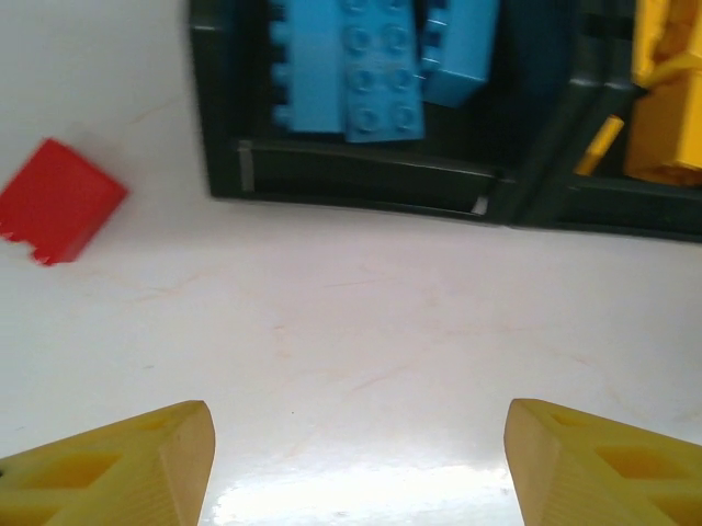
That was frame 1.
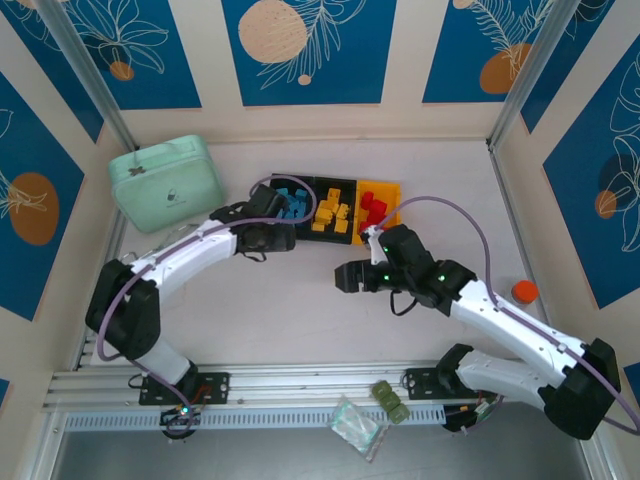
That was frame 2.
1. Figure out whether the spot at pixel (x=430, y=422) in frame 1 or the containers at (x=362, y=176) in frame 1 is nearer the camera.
The containers at (x=362, y=176) in frame 1.
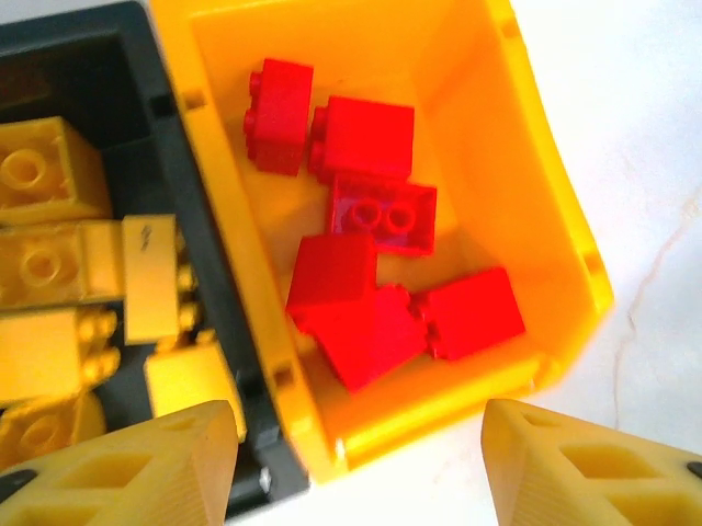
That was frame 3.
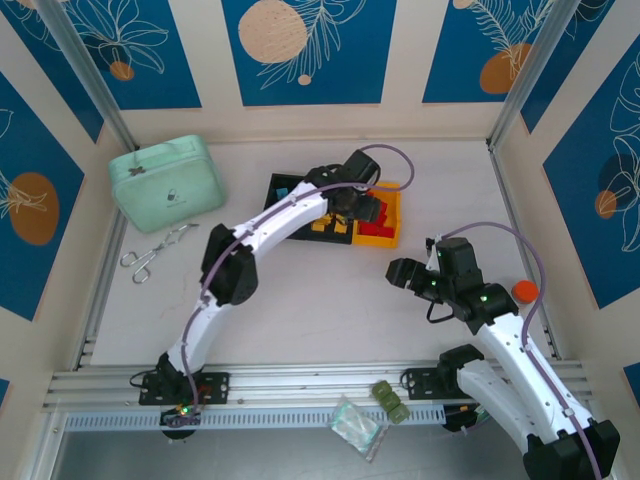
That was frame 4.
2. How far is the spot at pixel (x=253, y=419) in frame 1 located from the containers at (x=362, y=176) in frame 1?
11.6cm.
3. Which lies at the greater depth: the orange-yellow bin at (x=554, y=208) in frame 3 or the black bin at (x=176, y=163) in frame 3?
The orange-yellow bin.
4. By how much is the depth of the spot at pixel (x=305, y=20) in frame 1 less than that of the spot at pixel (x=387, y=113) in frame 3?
2.6cm.
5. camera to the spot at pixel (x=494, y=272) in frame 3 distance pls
19.2cm.
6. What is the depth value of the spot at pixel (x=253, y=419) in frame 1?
19.0cm.
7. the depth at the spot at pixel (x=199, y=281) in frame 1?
18.7cm.
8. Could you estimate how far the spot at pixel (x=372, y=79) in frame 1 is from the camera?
17.2cm.
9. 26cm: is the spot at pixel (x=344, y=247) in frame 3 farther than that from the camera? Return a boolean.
False
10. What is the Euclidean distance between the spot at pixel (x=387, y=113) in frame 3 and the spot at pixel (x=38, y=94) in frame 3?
12.9cm.
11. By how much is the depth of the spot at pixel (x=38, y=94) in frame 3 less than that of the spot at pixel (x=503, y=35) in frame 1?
2.8cm.
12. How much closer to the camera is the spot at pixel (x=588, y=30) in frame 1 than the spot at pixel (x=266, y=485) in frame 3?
2.9cm.
